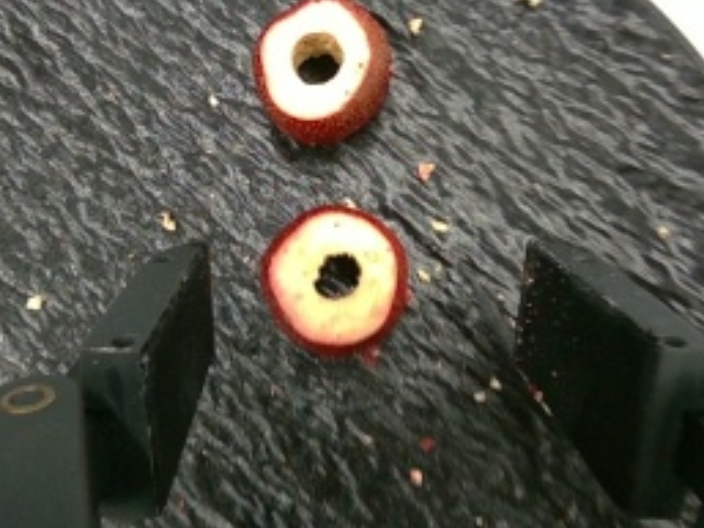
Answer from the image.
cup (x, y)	not in the image
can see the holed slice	yes
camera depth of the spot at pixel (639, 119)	129 mm
